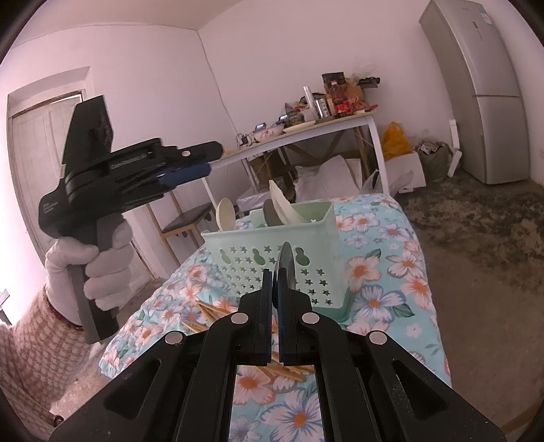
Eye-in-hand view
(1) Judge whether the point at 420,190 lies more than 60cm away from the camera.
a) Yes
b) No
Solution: a)
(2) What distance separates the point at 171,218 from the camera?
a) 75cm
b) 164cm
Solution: b)
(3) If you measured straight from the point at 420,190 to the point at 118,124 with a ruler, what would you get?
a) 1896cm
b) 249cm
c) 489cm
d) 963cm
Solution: b)
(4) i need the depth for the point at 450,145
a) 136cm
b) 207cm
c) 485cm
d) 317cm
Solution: a)
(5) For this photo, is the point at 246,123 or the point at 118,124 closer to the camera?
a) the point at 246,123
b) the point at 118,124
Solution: b)
